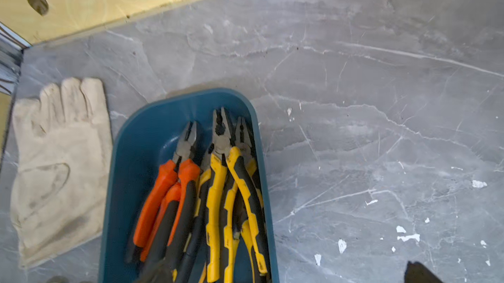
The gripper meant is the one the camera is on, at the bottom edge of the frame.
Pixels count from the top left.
Q: tool tip to the pliers seen at column 172, row 195, distance please
Measure in meters. Round it. Return JSON.
A: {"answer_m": 0.21}
Q: Is the teal storage box seen at column 144, row 148 less than 0.2 m from where the fingers end? Return JSON.
A: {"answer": false}
Q: Side of the cream glove seen at column 61, row 124 with respect to the end effector: left or right? Return JSON.
A: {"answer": "left"}
Q: What depth does the camera see the cream glove seen at column 61, row 124 at? Measure in meters. Round it. Return JSON.
A: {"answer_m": 0.35}
